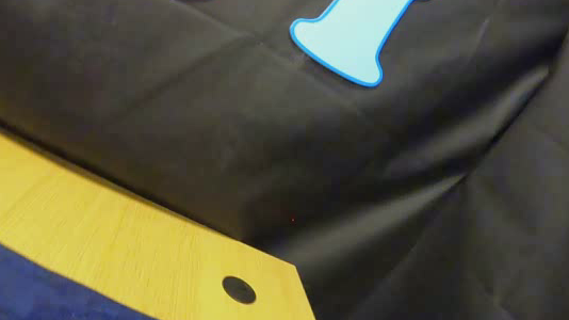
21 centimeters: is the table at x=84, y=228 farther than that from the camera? Yes
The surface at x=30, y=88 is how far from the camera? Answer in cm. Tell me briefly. The z-distance from the camera to the surface at x=30, y=88 is 38.7 centimeters.
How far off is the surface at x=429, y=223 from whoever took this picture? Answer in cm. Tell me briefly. The estimated depth of the surface at x=429, y=223 from the camera is 74.7 centimeters.
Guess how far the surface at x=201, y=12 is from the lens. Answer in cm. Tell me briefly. The estimated depth of the surface at x=201, y=12 from the camera is 40.3 centimeters.
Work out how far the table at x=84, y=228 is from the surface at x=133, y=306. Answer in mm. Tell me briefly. The 3D distance between the table at x=84, y=228 and the surface at x=133, y=306 comes to 137 millimeters.
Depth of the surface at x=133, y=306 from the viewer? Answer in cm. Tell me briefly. The surface at x=133, y=306 is at a depth of 29.7 centimeters.
